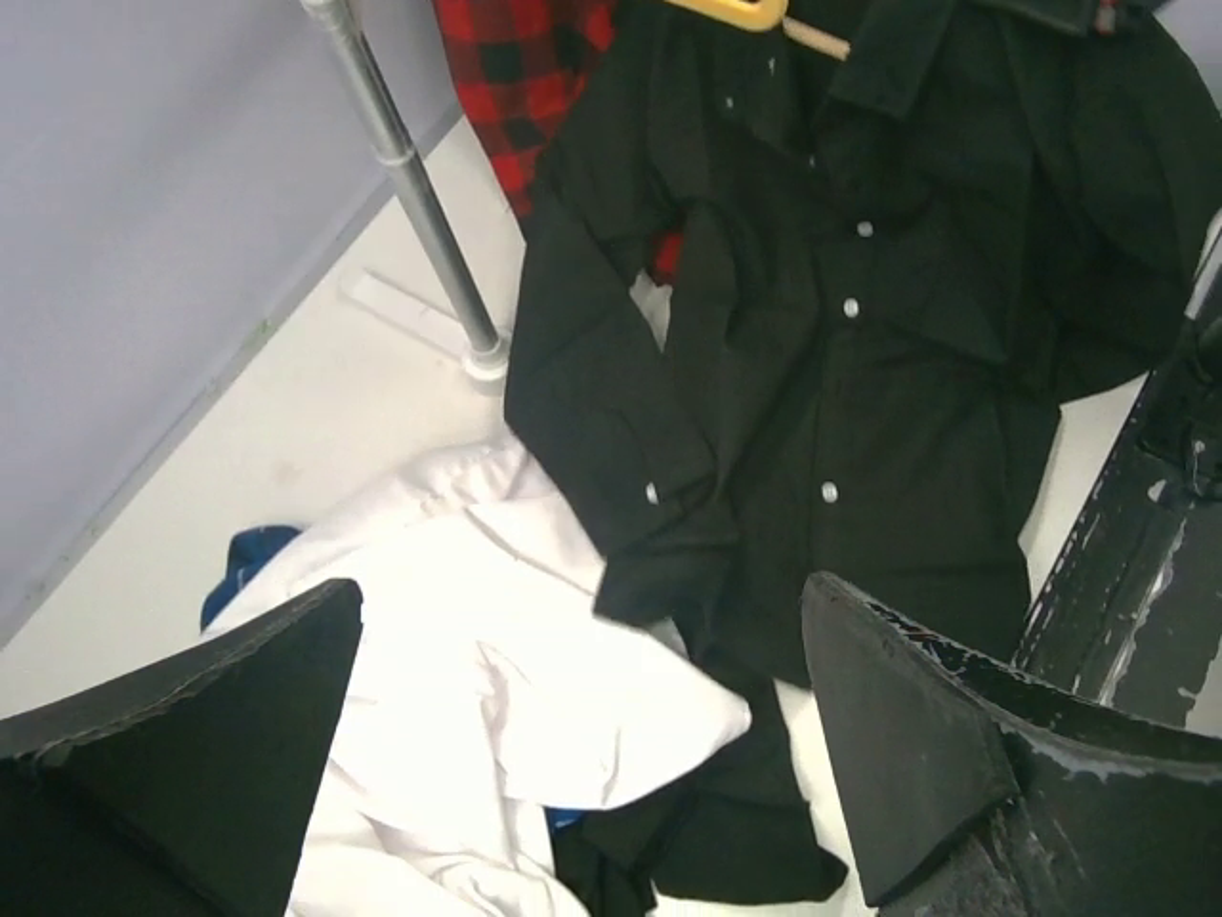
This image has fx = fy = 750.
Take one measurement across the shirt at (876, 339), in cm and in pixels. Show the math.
Real size: about 47.5 cm
Edges: (521, 291), (1136, 374)
Size in the image = sqrt((1136 - 521)^2 + (374 - 291)^2) = 621 px
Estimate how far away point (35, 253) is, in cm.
56.0
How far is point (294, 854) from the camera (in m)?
0.116
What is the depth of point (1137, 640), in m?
0.518
